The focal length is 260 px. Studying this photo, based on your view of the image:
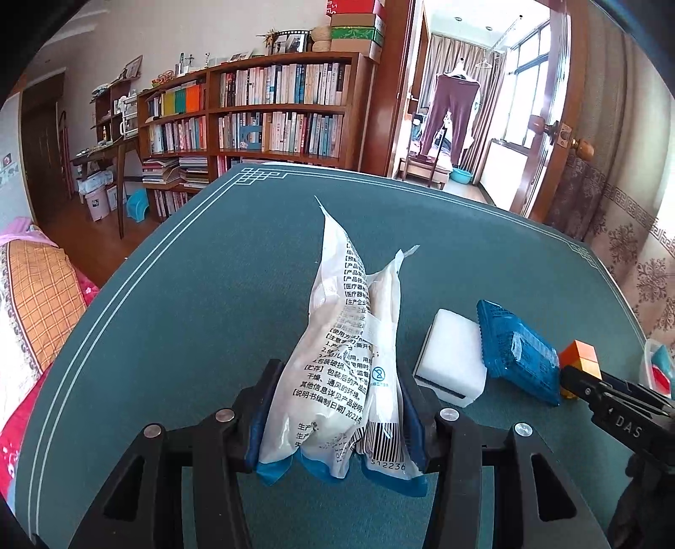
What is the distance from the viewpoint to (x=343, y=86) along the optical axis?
2.773 ft

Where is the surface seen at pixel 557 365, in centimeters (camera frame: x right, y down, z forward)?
(17.3, 5.4, 14.7)

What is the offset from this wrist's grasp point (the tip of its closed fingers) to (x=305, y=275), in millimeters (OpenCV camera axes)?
(-29, -53, 90)

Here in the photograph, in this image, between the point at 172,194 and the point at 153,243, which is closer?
the point at 153,243

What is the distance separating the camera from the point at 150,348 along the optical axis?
0.151 meters

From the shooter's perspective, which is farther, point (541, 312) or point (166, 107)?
point (166, 107)

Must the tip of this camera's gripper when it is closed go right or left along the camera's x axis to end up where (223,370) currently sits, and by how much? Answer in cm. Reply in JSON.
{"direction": "left", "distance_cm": 7.4}

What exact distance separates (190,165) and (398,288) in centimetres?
170.8

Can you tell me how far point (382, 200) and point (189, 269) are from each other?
0.861 ft

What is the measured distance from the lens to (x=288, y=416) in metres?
0.076

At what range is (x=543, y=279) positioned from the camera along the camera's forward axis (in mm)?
263

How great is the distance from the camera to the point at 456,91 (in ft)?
5.328

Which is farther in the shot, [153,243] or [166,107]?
[166,107]

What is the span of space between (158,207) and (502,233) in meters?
2.192

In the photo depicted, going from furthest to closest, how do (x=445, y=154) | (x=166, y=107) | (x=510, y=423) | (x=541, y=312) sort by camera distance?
(x=445, y=154) → (x=166, y=107) → (x=541, y=312) → (x=510, y=423)

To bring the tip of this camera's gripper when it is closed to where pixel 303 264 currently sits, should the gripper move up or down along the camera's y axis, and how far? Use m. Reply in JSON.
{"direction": "up", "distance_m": 0.064}

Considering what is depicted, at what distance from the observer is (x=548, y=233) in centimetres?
37.6

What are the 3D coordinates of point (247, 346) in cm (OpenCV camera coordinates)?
(-6.2, 3.4, 16.6)

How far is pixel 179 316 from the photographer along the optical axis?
0.174 meters

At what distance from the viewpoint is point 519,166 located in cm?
228.5

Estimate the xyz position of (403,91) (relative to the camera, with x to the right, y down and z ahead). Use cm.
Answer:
(31.4, -100.1, 94.5)

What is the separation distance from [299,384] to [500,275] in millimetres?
265

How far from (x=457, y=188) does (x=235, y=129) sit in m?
3.034

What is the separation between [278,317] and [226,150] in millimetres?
1418

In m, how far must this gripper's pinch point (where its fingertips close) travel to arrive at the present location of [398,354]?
0.059

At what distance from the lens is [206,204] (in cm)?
30.0

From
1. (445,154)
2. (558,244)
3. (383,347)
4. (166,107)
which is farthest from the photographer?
(445,154)
